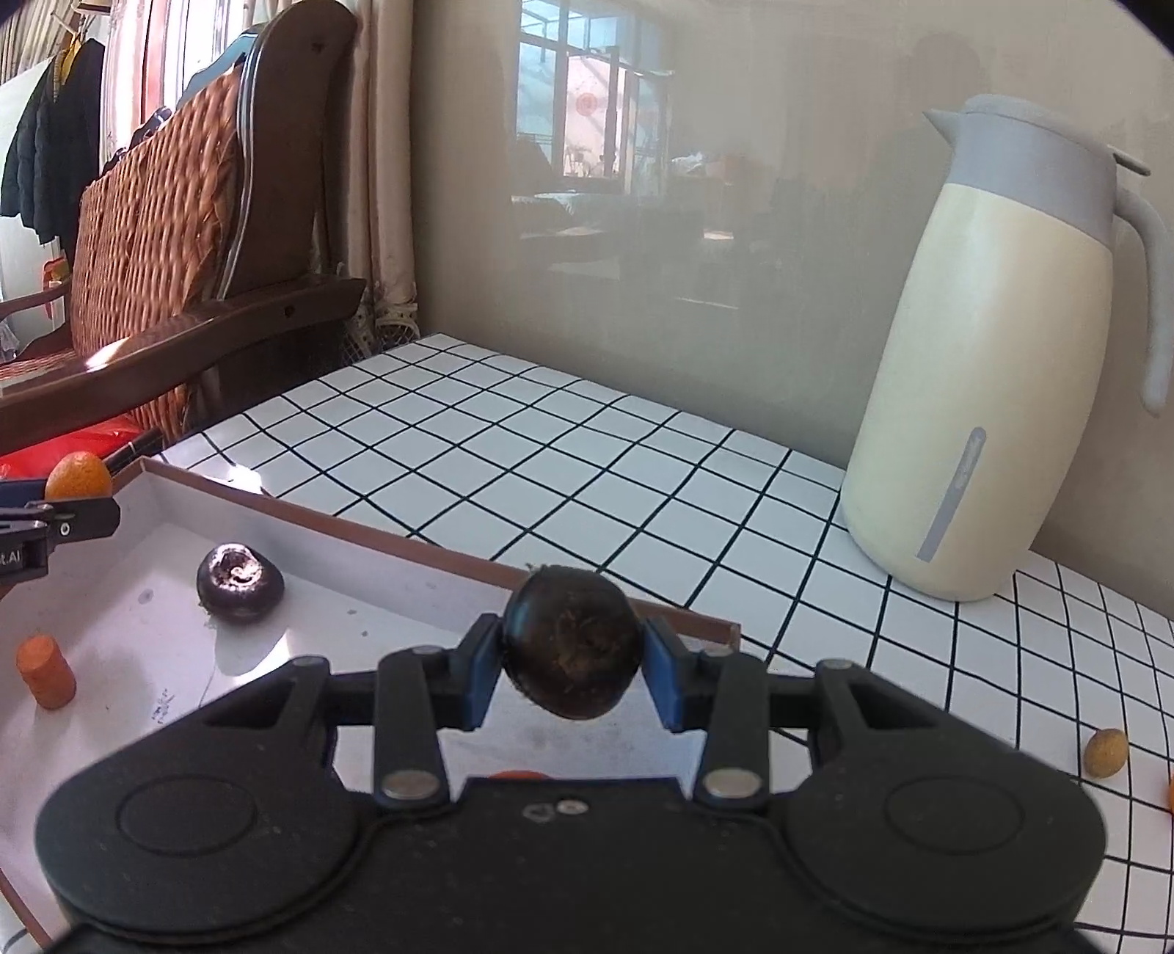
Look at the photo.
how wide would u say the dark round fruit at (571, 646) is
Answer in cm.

Around 3.5 cm

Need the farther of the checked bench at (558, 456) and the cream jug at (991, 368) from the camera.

The checked bench

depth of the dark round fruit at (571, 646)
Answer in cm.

Around 12.1 cm

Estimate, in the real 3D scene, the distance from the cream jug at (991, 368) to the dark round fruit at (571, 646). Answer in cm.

Around 22.7 cm

